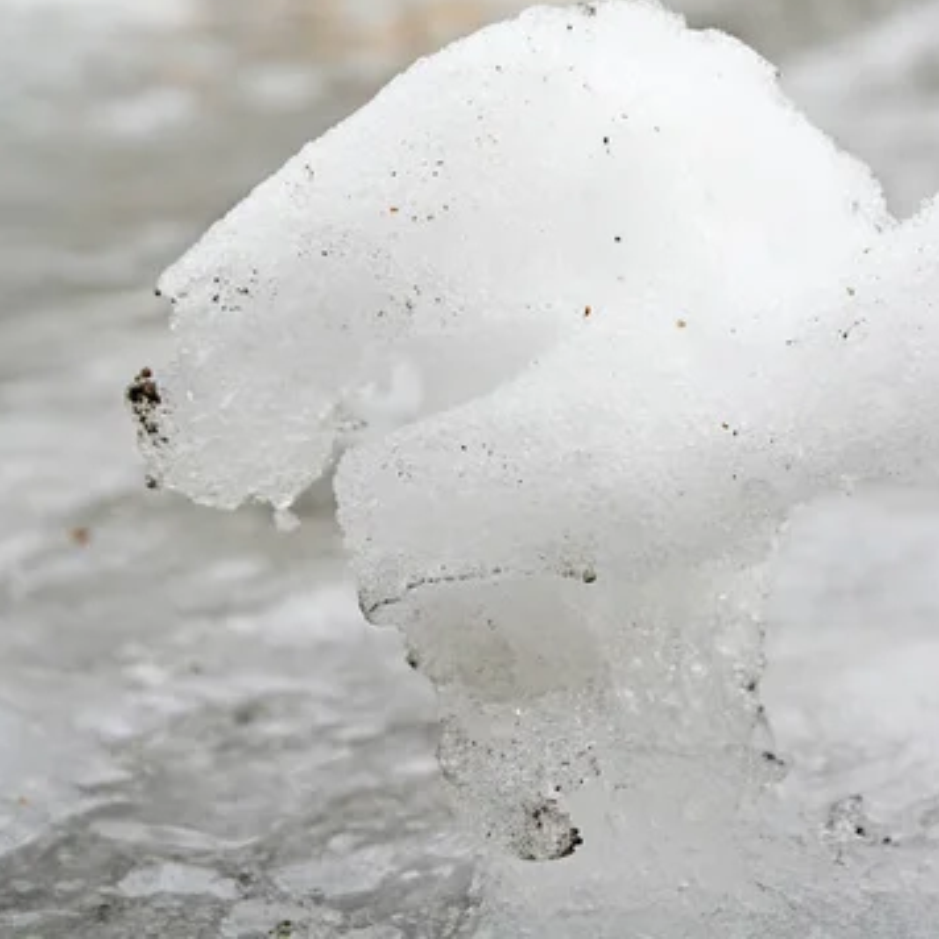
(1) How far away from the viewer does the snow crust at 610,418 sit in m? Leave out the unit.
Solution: 0.428
